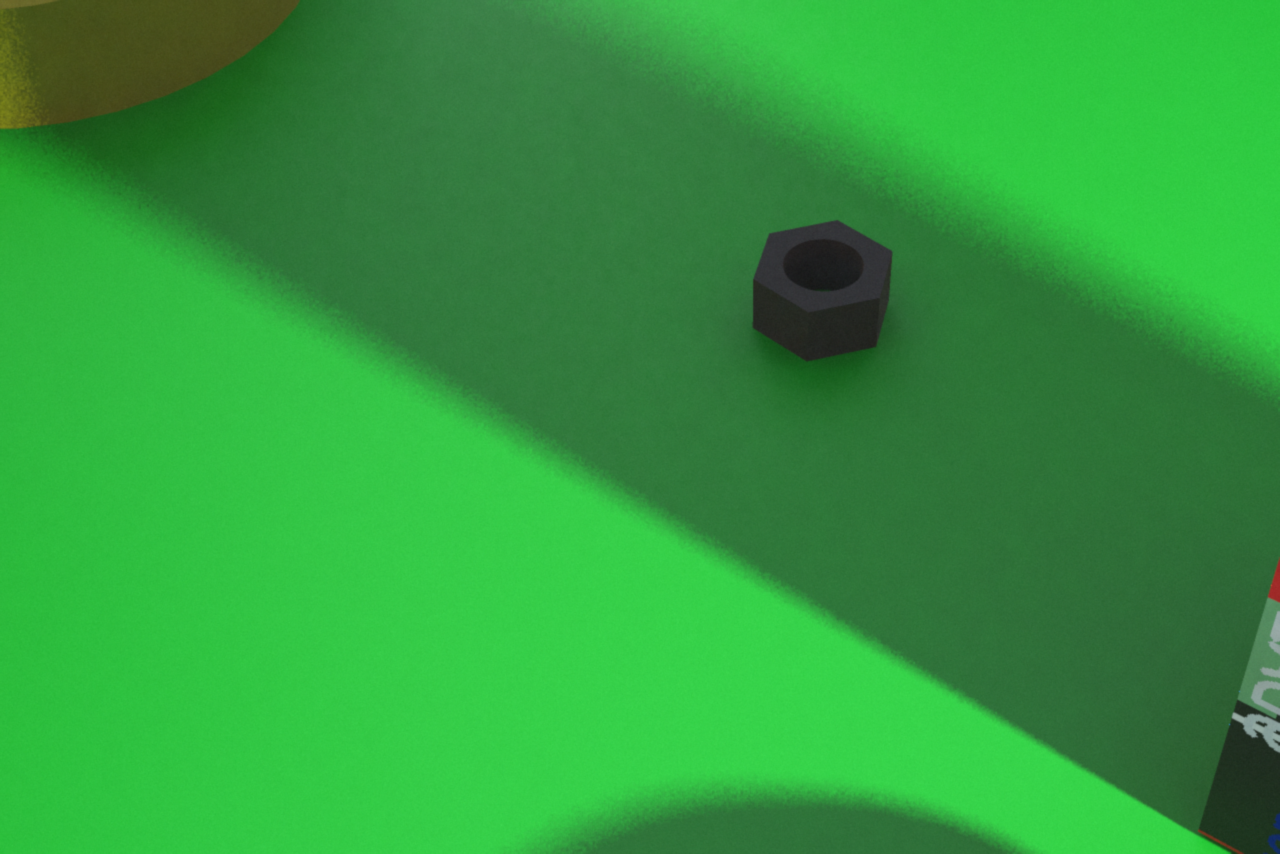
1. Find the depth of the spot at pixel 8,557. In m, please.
about 0.272 m
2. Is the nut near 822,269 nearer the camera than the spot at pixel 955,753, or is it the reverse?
the spot at pixel 955,753
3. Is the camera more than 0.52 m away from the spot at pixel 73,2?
nope
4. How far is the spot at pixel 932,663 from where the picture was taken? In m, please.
about 0.254 m
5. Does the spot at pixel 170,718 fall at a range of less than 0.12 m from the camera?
nope
